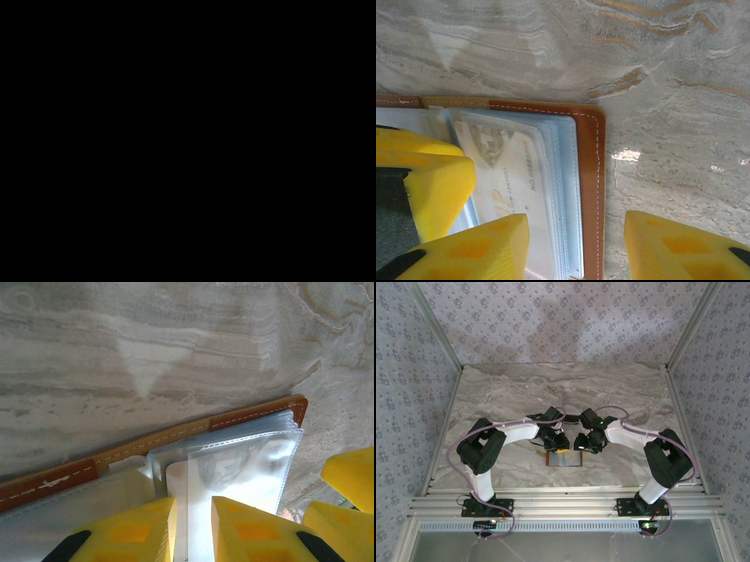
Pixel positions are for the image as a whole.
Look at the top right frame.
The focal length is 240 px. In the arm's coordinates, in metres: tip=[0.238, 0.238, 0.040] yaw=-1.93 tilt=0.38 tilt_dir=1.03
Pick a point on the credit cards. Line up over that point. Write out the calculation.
Credit cards: at (509, 181)
Where the gripper would land: (592, 193)
Error right in the image ≈ -0.041 m
Error up in the image ≈ 0.002 m
Image right, in the arm's axes = (cos(yaw), sin(yaw)) = (cos(-1.93), sin(-1.93)) = (-0.352, -0.936)
Image up, in the arm's axes = (-sin(yaw), cos(yaw)) = (0.936, -0.352)
Move = error right · image right + error up · image up = -0.041 · (-0.352, -0.936) + 0.002 · (0.936, -0.352) = (0.016, 0.038) m
Goal = tip + move = (0.238, 0.238) + (0.016, 0.038) = (0.254, 0.276) m
Distance to move = √(0.016² + 0.038²) = 0.041 m
Already lined up (within 0.02 m)? 0.041 ≥ 0.02, so no
